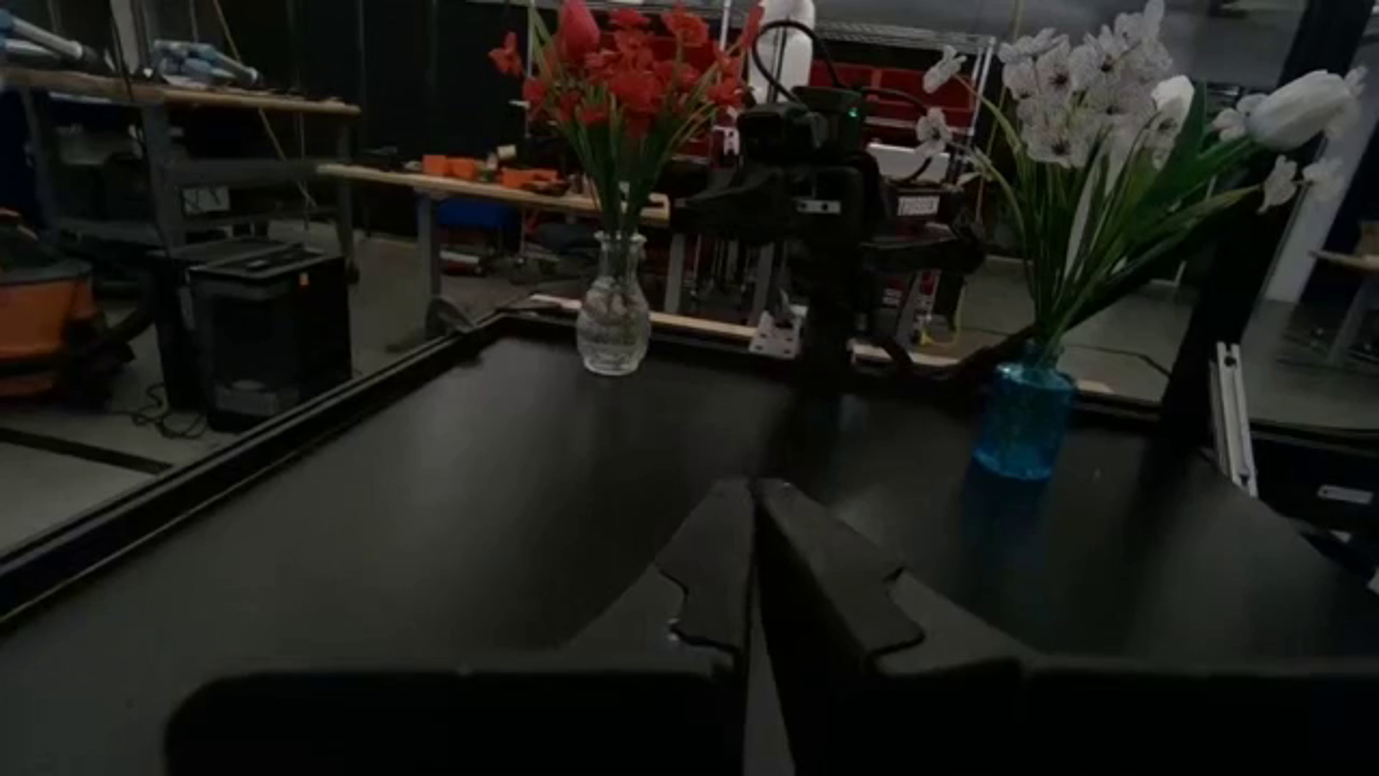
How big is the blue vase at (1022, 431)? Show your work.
Actual size ≈ 10.1 cm
Endpoints: (1010, 478), (1041, 359)
Size in pixels = √((1041 − 1010)² + (478 − 359)²) = 123 px
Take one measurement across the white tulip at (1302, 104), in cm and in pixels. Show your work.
Actual size ≈ 3.2 cm
Endpoints: (1291, 84), (1319, 132)
Size in pixels = √((1319 − 1291)² + (132 − 84)²) = 56 px
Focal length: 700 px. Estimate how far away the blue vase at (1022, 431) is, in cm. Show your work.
Depth = focal length × actual size / size in pixels = 700 × 10.1 / 123 = 57.5 cm
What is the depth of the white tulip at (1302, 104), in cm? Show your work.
Depth = focal length × actual size / size in pixels = 700 × 3.2 / 56 = 40.0 cm
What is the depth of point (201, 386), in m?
2.26
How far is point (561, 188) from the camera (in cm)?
291.9
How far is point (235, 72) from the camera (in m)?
3.52
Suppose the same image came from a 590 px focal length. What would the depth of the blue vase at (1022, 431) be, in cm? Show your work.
Depth = focal length × actual size / size in pixels = 590 × 10.1 / 123 = 48.4 cm
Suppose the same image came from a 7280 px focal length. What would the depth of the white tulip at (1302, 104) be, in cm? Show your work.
Depth = focal length × actual size / size in pixels = 7280 × 3.2 / 56 = 416.0 cm
